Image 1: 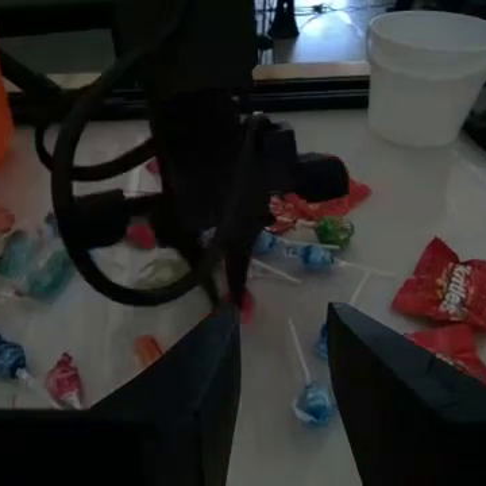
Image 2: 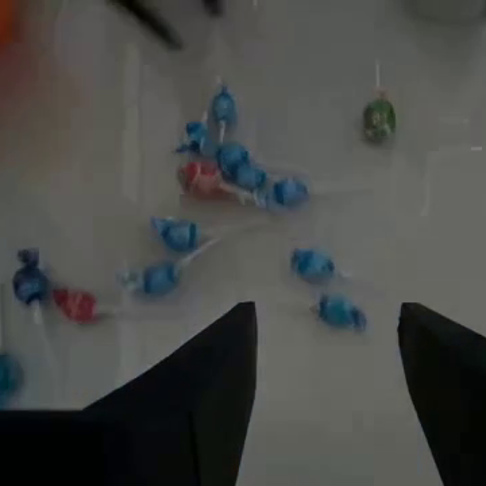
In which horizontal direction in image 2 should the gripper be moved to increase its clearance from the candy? Left
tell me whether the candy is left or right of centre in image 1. Left
